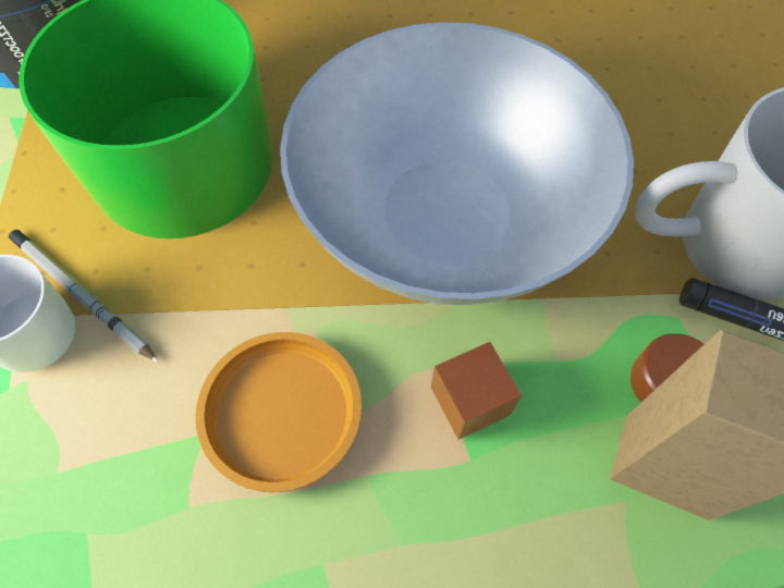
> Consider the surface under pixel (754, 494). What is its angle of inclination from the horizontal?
~90 degrees
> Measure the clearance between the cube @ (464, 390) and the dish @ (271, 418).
~3.7 centimetres
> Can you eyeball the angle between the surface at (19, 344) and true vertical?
~1 degree
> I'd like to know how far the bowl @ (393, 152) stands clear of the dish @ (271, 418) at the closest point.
~4.0 centimetres
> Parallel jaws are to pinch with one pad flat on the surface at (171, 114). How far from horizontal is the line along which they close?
~90 degrees
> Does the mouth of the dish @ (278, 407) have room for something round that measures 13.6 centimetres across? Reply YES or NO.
NO
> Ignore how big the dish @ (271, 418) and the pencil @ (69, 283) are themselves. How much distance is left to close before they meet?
~3.2 centimetres
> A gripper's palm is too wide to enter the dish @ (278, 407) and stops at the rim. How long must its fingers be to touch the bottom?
~1.0 centimetres
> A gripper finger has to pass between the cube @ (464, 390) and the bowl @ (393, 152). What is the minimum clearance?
~1.9 centimetres
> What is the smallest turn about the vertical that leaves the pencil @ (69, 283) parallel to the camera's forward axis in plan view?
~51 degrees
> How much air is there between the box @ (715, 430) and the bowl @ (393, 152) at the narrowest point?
~6.1 centimetres
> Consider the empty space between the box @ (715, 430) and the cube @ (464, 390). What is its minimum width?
~5.4 centimetres
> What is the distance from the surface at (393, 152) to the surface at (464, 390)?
~16.4 centimetres
